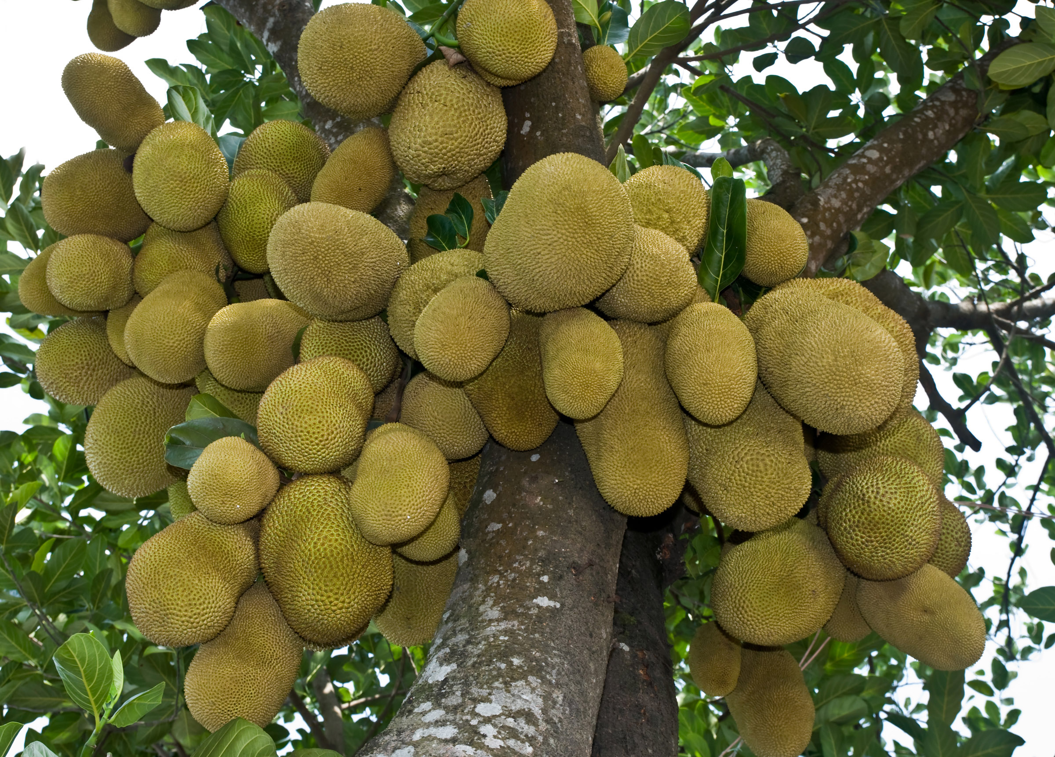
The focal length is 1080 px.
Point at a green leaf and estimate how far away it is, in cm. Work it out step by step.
Pixel: (724, 236)
Edge pixels: (715, 302), (732, 178)
Size in the image = √((732 − 715)² + (302 − 178)²) = 125 px
True size ≈ 19.5 cm
Distance from the camera = focal length × true size / size in the image = 1080 × 19.5 / 125 = 168.5 cm
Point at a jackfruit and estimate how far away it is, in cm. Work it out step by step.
Pixel: (638, 430)
Edge pixels: (636, 515), (638, 325)
Size in the image = √((638 − 636)² + (515 − 325)²) = 190 px
True size ≈ 27.7 cm
Distance from the camera = focal length × true size / size in the image = 1080 × 27.7 / 190 = 157.5 cm
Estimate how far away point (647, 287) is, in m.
1.57
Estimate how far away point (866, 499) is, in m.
1.61
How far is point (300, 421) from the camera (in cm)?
157.4
